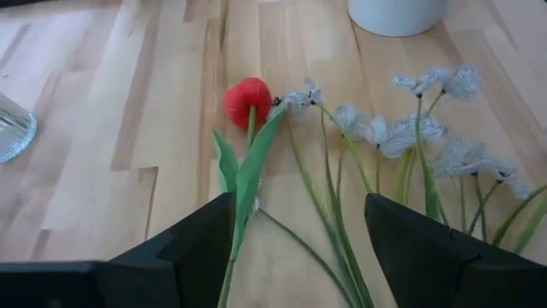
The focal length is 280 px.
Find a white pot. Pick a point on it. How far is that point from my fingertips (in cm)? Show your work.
Where the fingertips would meet: at (301, 205), depth ≈ 11.0 cm
White pot: at (397, 13), depth ≈ 24.2 cm
Ahead = object depth - fingertip depth = 24.2 - 11.0 = 13.2 cm
Right of the fingertips ≈ 9.8 cm
Down from the fingertips ≈ -14.6 cm
Total distance = √(ahead² + right² + down²) = √(13.2² + 9.8² + (-14.6)²) = 22.0 cm
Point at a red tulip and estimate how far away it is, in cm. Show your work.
Location: (248, 99)
Edge pixels: (226, 111), (270, 96)
Apparent size = √((270 - 226)² + (111 - 96)²) = 46 px
Actual size ≈ 3.7 cm
Depth = focal length · actual size / apparent size = 280 · 3.7 / 46 = 22.5 cm
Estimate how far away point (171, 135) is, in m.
0.239
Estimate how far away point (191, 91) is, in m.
0.261
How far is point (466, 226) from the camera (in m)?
0.168
